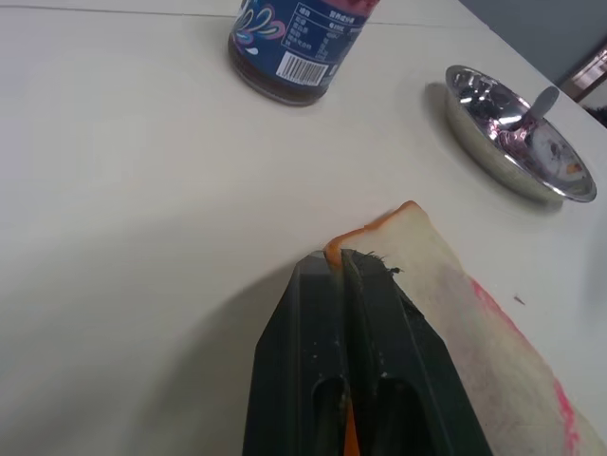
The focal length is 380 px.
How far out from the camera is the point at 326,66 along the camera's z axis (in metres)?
0.181

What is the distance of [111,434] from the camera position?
8.2 cm

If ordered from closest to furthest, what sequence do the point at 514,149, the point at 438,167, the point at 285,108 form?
the point at 285,108
the point at 438,167
the point at 514,149

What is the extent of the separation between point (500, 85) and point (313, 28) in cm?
22.9

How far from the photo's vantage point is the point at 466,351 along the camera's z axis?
0.132m

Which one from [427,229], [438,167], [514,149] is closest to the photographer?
[427,229]

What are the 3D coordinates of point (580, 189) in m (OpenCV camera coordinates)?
(0.205, -0.029, 0.275)

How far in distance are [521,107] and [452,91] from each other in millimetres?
109

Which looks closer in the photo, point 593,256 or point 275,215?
point 275,215

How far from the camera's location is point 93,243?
105 millimetres

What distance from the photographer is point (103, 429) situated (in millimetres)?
82

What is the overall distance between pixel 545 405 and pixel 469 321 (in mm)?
38

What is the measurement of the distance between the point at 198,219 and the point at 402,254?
76mm

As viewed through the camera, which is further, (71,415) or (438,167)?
(438,167)

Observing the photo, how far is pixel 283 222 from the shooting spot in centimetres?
14.4

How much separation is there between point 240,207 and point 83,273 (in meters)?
0.057

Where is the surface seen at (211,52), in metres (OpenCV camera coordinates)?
(-0.048, -0.090, 0.191)

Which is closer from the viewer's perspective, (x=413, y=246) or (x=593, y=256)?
(x=413, y=246)

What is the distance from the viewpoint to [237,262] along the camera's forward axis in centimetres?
12.3

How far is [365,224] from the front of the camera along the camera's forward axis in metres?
0.164

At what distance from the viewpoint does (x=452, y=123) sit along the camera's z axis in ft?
0.872

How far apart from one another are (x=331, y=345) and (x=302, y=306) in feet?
0.035

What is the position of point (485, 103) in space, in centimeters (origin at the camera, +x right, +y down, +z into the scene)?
(15.4, -10.7, 31.7)
